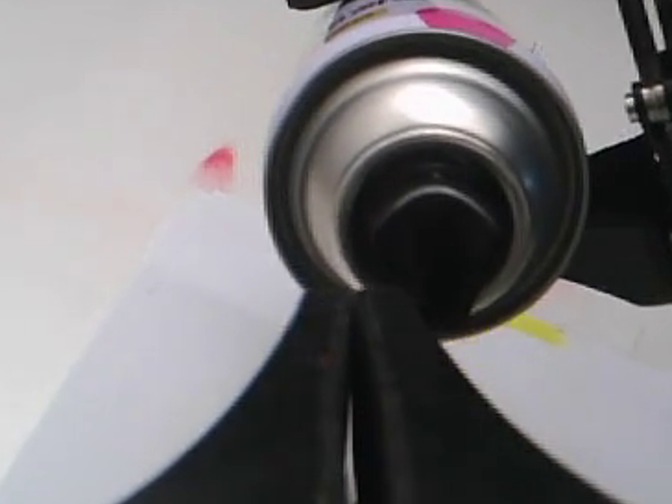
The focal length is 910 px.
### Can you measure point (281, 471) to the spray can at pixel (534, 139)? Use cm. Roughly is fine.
10 centimetres

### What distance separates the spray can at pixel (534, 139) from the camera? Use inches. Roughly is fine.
6 inches

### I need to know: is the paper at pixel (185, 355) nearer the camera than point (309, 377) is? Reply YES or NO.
NO

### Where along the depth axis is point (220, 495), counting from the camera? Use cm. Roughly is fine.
7 centimetres

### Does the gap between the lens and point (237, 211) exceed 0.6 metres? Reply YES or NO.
NO

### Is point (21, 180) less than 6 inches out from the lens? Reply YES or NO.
NO

